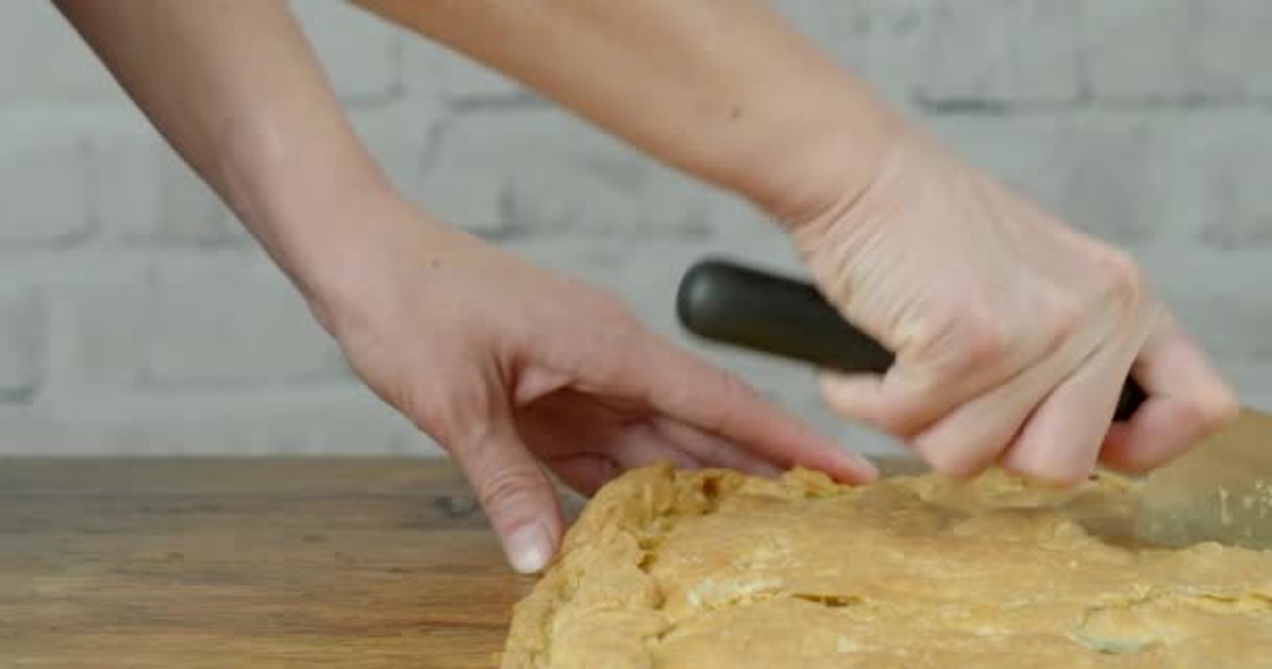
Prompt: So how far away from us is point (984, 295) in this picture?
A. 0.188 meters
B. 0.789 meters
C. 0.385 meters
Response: B.

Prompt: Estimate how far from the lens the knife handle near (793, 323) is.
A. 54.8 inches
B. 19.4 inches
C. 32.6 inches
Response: C.

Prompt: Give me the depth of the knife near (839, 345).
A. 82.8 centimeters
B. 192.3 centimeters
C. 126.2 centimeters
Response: A.

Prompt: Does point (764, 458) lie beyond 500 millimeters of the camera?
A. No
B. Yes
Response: B.

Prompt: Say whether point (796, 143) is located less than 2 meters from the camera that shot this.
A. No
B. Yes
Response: B.

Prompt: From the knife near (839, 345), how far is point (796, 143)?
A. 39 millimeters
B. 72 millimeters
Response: B.

